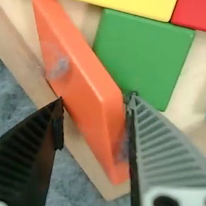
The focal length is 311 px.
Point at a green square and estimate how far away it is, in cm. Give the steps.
Position in the image: (143, 52)
Endpoints: (93, 43), (181, 72)
Size in the image = √((181 - 93)² + (72 - 43)²) = 93 px
Physical size ≈ 3.4 cm
Distance from the camera = focal length · physical size / size in the image = 311 · 3.4 / 93 = 11.4 cm
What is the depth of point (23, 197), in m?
0.082
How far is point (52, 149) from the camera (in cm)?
11.5
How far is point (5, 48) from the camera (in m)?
0.118
